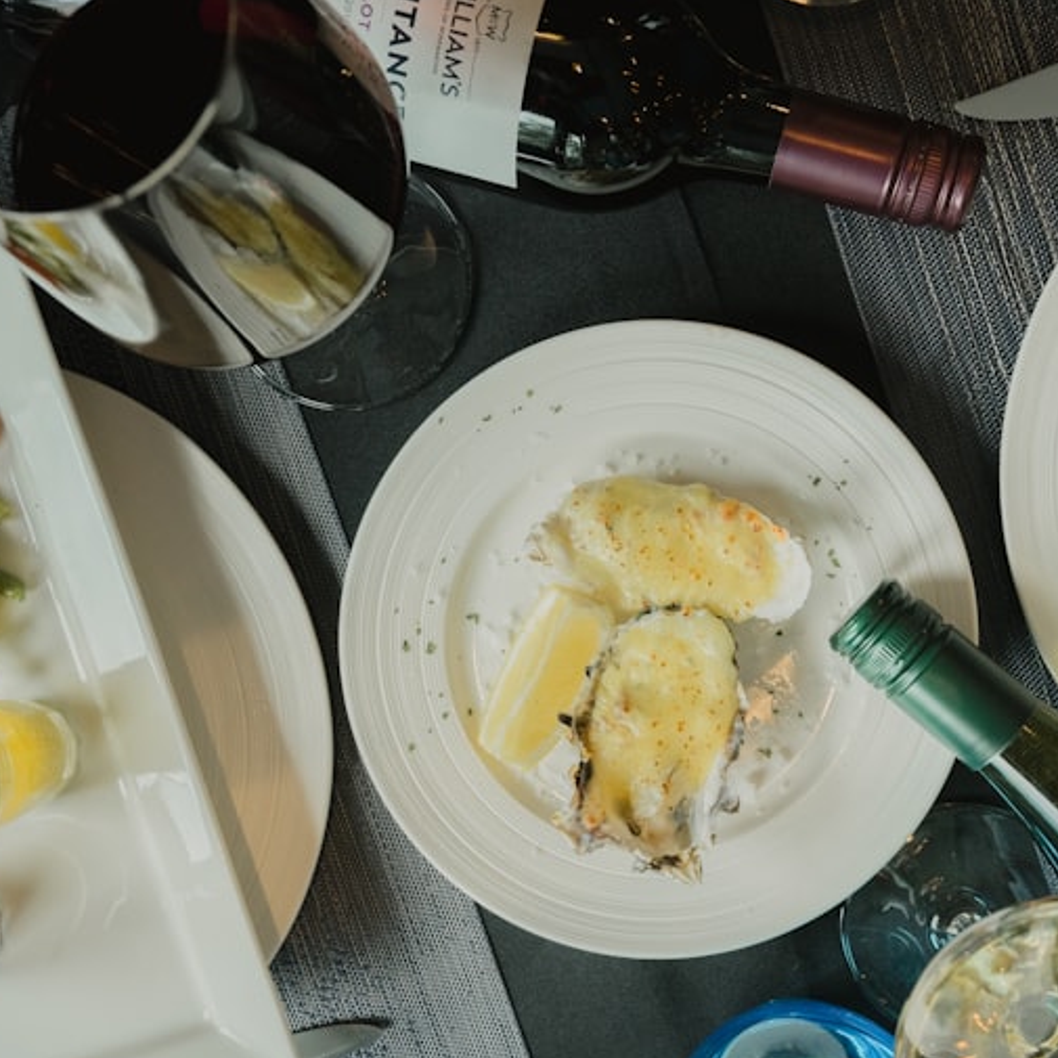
1. What's the real length of the lemon wedge, longest dimension?
A) 5.7 cm
B) 8.1 cm
A) 5.7 cm
2. Determine the physical width of the lemon wedge.
A) 1.7 cm
B) 2.7 cm
C) 4.4 cm
B) 2.7 cm
